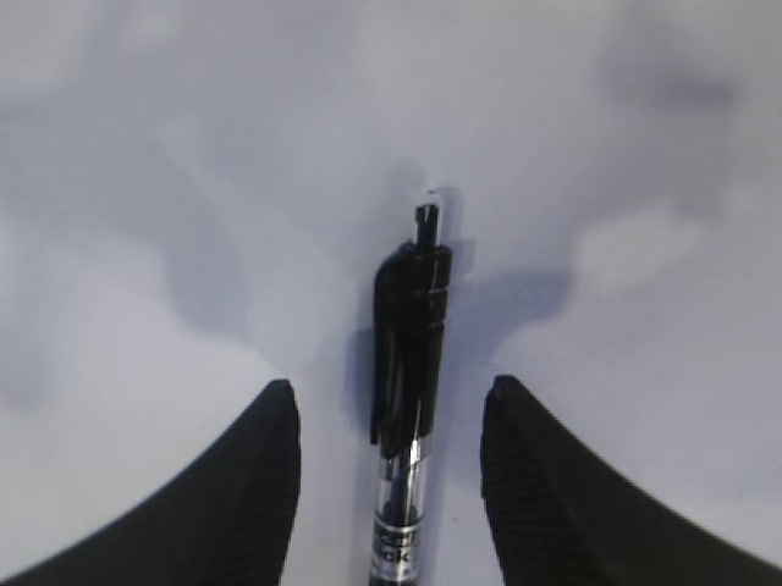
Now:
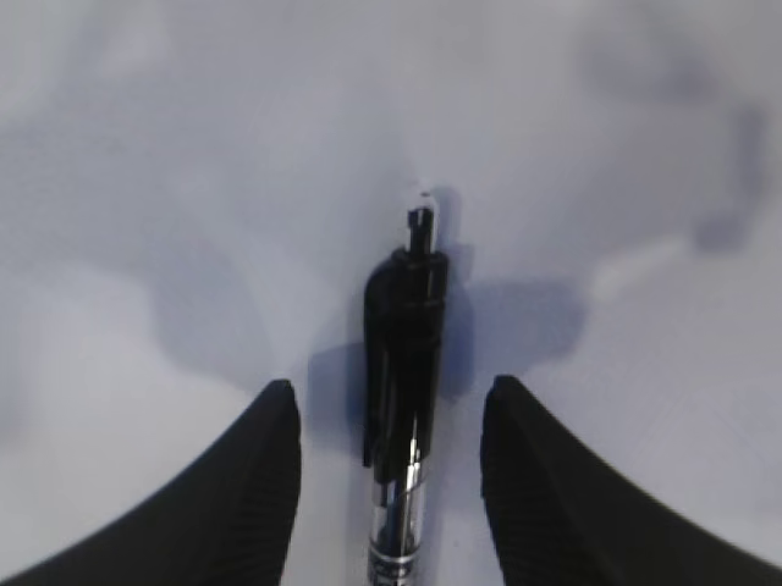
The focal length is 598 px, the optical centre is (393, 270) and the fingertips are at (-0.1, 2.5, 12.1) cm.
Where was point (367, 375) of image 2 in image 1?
[375, 358]
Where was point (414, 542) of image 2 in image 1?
[417, 514]
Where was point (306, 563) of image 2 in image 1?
[315, 535]
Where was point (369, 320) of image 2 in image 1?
[378, 308]
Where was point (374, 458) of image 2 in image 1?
[381, 436]
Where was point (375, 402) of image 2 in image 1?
[383, 384]
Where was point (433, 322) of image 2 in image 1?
[437, 309]
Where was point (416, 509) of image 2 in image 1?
[418, 483]
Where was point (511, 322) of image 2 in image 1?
[508, 310]
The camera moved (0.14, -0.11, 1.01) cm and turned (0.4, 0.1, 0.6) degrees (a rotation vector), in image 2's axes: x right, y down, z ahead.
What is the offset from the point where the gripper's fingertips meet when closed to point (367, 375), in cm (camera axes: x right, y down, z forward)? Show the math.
Same point in image 1: (375, 358)
Lens distortion: small
Corrected for the turn = (375, 358) rotated by (-0.4, -0.1, -0.6) degrees = (375, 362)
Parallax in y = 362 - 375 = -13 px
Pixels from centre = 362 - 270 = 92 px
Depth = (focal length * move down - pixels from centre * move ahead) / parallax = (598 * (-0.11) - 92 * 1.01) / (-13) = (-65.78 - 92.92) / (-13) = -158.7 / (-13) = 12.2 cm
Right of the camera = (x - centre x) * depth / focal length = (367 - 393) * 12.2 / 598 = -0.5 cm
Down from the camera = (y - centre y) * depth / focal length = (375 - 270) * 12.2 / 598 = 2.1 cm
Offset = (right, down, depth) - fingertips = (-0.5, 2.1, 12.2) - (-0.1, 2.5, 12.1) = (-0.4, -0.4, 0.1) cm
Between the fingers? yes
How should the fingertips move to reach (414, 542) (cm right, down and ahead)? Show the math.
Same point in image 1: (417, 514)
Lens distortion: small
Corrected for the turn = (417, 514) rotated by (-0.4, -0.1, -0.6) degrees = (419, 519)
Parallax in y = 519 - 542 = -23 px
Pixels from centre = 519 - 270 = 249 px
Depth = (focal length * move down - pixels from centre * move ahead) / parallax = (598 * (-0.11) - 249 * 1.01) / (-23) = (-65.78 - 251.49) / (-23) = -317.27 / (-23) = 13.8 cm
Right of the camera = (x - centre x) * depth / focal length = (414 - 393) * 13.8 / 598 = 0.5 cm
Down from the camera = (y - centre y) * depth / focal length = (542 - 270) * 13.8 / 598 = 6.3 cm
Offset = (right, down, depth) - fingertips = (0.5, 6.3, 13.8) - (-0.1, 2.5, 12.1) = (0.6, 3.8, 1.7) cm
Between the fingers? no
